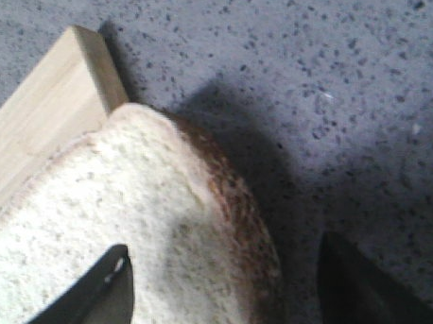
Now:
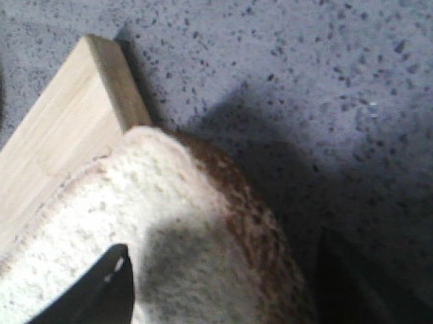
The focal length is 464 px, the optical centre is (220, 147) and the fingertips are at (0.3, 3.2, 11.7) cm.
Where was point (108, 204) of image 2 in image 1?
[96, 174]
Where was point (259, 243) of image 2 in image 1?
[234, 201]
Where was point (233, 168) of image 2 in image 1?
[212, 142]
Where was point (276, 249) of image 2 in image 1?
[247, 209]
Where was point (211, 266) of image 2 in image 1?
[193, 222]
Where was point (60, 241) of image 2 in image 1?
[47, 209]
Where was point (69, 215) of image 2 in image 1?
[56, 185]
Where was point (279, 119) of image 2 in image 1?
[249, 104]
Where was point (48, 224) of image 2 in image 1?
[35, 194]
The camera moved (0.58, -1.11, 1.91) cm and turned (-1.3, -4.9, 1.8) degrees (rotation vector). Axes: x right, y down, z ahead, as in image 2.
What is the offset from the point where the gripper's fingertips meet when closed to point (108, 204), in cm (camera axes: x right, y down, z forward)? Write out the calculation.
In image 1: (96, 174)
Lens distortion: small
With the camera's turn undone = (96, 174) rotated by (1.3, 4.9, -1.8) degrees = (138, 166)
Shift in y = 166 - 204 = -38 px
Pixels from centre = 166 - 147 = 19 px
Depth = (focal length * move down - pixels from centre * move ahead) / shift = (464 * (-1.11) - 19 * 1.91) / (-38) = (-515.04 - 36.29) / (-38) = -551.33 / (-38) = 14.5 cm
Right of the camera = (x - centre x) * depth / focal length = (108 - 220) * 14.5 / 464 = -3.5 cm
Down from the camera = (y - centre y) * depth / focal length = (204 - 147) * 14.5 / 464 = 1.8 cm
From the fingertips = (right, down, depth) - fingertips = (-3.5, 1.8, 14.5) - (0.3, 3.2, 11.7) = (-3.8, -1.4, 2.8) cm
Between the fingers? no
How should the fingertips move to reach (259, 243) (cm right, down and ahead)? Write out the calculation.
In image 1: (234, 201)
Lens distortion: small
With the camera's turn undone = (234, 201) rotated by (1.3, 4.9, -1.8) degrees = (275, 190)
Shift in y = 190 - 243 = -53 px
Pixels from centre = 190 - 147 = 43 px
Depth = (focal length * move down - pixels from centre * move ahead) / shift = (464 * (-1.11) - 43 * 1.91) / (-53) = (-515.04 - 82.13) / (-53) = -597.17 / (-53) = 11.3 cm
Right of the camera = (x - centre x) * depth / focal length = (259 - 220) * 11.3 / 464 = 0.9 cm
Down from the camera = (y - centre y) * depth / focal length = (243 - 147) * 11.3 / 464 = 2.3 cm
From the fingertips = (right, down, depth) - fingertips = (0.9, 2.3, 11.3) - (0.3, 3.2, 11.7) = (0.6, -0.9, -0.4) cm
Between the fingers? yes
